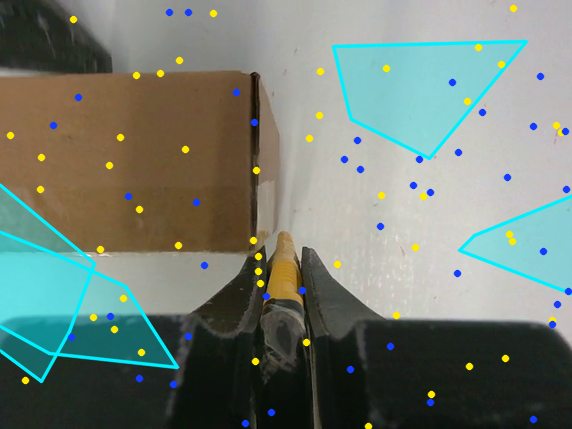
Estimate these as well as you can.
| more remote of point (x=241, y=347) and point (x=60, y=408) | Point (x=241, y=347) |
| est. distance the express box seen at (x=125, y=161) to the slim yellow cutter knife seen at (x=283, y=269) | 65 mm |
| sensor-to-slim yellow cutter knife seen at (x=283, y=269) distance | 116 mm |
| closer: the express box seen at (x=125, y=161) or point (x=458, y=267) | The express box seen at (x=125, y=161) |
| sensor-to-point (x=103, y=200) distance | 119 mm |
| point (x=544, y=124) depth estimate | 211 mm |
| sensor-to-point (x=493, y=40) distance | 210 mm |
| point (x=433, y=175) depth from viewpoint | 214 mm |
